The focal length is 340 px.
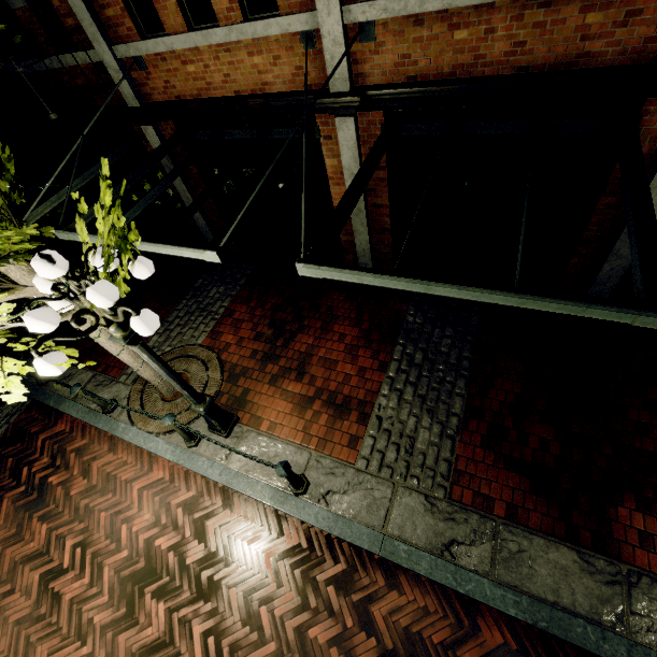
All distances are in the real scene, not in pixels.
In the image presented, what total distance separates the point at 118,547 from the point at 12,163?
17.8 ft

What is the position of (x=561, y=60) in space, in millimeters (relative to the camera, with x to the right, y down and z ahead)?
(2534, -2909, 3698)

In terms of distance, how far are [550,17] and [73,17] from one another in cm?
683

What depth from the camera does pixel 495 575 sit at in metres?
3.95

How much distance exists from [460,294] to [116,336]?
3.47 metres

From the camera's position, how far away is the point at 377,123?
4.92 m

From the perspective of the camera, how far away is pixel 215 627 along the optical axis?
4270 mm

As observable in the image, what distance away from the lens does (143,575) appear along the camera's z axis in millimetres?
4759

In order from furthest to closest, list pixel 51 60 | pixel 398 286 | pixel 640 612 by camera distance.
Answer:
pixel 51 60, pixel 640 612, pixel 398 286

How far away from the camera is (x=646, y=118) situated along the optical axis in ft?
12.5

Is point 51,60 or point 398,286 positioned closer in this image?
point 398,286

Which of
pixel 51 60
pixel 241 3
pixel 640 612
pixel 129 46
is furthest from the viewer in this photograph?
pixel 51 60

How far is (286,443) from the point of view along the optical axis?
5.35 m

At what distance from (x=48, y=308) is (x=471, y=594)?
203 inches

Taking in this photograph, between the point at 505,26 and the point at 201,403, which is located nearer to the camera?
the point at 505,26

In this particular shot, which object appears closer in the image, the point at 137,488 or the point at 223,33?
the point at 223,33

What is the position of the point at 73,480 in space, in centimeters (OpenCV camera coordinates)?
(-429, 255, 582)

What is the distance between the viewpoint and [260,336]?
6794mm

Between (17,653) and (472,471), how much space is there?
6.36 metres

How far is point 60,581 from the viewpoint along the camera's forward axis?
4913mm

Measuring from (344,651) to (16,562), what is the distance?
5006 mm

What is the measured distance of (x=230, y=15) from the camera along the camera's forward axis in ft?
14.8

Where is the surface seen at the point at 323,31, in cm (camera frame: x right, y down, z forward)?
(-7, -364, 415)
